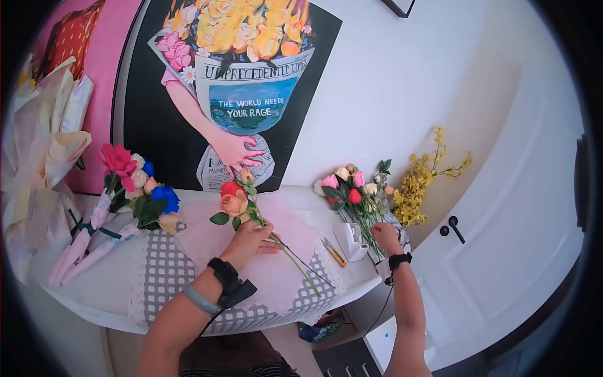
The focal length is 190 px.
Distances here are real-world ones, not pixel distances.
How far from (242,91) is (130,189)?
1.029 ft

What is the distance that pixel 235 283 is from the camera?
0.28 meters

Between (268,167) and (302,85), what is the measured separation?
0.782 feet

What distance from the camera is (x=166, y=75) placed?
0.29 m

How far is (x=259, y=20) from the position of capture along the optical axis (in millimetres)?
299

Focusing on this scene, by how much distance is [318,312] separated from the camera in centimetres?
44.8

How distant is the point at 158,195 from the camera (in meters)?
0.30

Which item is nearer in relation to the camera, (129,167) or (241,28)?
(129,167)

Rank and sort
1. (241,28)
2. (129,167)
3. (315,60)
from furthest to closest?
(315,60), (241,28), (129,167)

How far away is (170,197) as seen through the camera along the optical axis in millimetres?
313

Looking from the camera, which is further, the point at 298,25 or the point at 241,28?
the point at 298,25

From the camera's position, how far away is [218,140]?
1.420 ft

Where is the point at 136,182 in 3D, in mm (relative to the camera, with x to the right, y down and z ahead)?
(-296, -2, 273)

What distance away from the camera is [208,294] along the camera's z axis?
0.24 m

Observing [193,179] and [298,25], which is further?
[193,179]

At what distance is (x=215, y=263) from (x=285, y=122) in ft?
1.20

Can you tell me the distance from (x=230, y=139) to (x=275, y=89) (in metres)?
0.16

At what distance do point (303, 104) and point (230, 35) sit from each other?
251 millimetres

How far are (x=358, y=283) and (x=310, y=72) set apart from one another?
0.56 metres

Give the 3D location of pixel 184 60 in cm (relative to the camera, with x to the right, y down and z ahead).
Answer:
(-23.1, -25.8, 29.4)

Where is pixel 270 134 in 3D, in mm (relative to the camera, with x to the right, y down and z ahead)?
(-62, -124, 480)

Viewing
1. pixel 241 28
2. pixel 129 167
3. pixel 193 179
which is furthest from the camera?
pixel 193 179

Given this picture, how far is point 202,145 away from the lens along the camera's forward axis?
1.384 feet
